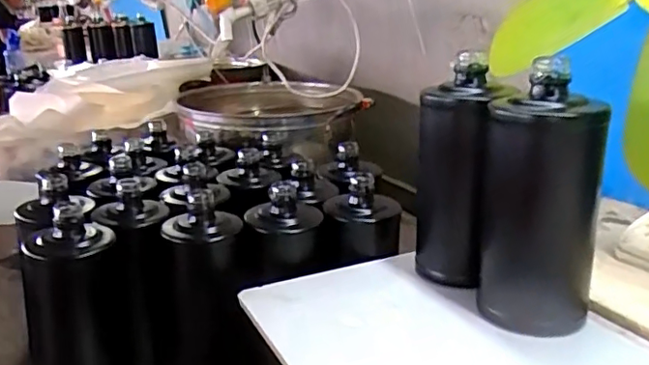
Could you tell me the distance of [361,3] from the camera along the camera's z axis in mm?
1092

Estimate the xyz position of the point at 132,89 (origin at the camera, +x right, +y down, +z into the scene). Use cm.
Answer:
(-35.1, -17.0, 102.8)

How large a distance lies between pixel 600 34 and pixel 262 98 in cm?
71.4

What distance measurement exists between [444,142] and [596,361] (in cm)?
19.7

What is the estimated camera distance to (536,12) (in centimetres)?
53.7

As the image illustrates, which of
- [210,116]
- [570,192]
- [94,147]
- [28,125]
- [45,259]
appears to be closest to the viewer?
[570,192]

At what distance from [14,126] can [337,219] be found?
73.6 cm

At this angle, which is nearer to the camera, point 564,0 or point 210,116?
point 564,0

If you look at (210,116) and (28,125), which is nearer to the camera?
(210,116)

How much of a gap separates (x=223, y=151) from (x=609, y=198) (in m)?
0.473

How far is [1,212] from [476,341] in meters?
0.859

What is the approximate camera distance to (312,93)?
106.5 centimetres

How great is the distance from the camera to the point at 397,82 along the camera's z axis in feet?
3.795

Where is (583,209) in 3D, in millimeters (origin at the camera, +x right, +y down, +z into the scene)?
(183, 19, 427)

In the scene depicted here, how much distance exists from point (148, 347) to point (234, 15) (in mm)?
544

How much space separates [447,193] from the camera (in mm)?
510

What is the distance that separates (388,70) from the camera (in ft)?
3.732

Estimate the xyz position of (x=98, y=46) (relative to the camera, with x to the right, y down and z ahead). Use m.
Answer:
(-0.927, -0.557, 2.297)

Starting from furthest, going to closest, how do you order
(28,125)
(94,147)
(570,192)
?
1. (28,125)
2. (94,147)
3. (570,192)

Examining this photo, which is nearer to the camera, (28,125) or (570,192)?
(570,192)

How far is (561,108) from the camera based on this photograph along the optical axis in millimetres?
402

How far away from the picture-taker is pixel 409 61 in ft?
3.617

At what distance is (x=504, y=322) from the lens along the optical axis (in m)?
0.463
